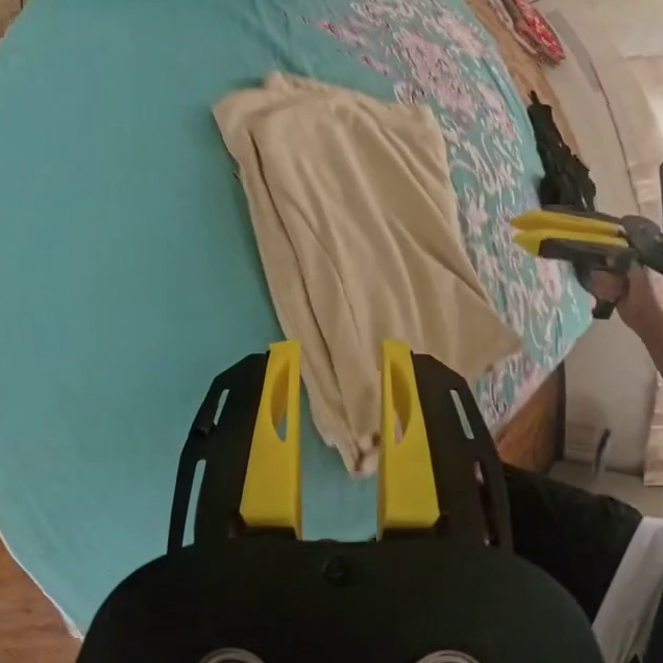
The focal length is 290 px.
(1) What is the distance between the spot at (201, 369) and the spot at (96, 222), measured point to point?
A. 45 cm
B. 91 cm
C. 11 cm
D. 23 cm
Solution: C
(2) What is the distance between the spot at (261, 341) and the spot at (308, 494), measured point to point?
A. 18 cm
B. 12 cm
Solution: B
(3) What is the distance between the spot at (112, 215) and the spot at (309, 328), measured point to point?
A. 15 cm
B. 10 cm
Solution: A
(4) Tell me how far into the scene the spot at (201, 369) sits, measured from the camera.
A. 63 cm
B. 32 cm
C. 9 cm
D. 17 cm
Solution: D
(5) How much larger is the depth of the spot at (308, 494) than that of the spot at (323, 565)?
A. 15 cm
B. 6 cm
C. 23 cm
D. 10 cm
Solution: A
